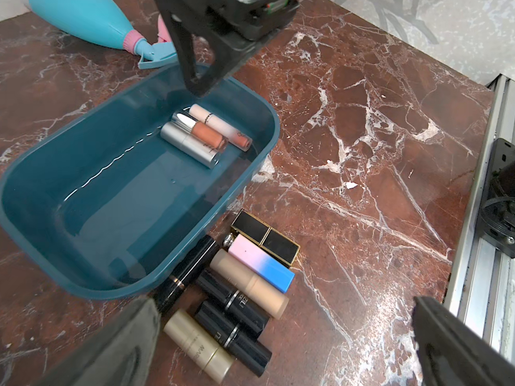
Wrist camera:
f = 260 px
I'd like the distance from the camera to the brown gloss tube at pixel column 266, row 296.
253 mm.
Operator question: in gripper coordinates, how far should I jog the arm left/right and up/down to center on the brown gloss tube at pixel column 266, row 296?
15 mm left and 135 mm down.
